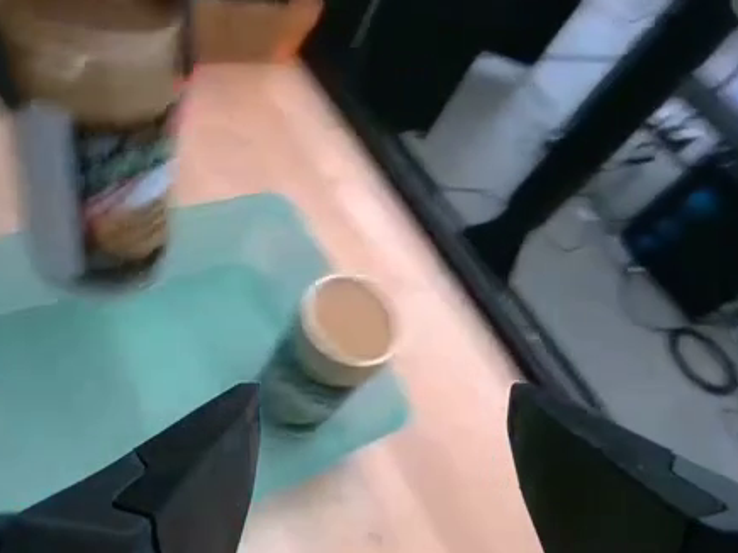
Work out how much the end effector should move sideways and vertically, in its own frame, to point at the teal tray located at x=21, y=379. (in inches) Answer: left 7.7; down 3.8
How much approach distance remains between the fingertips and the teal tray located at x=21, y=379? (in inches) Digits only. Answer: 7.6
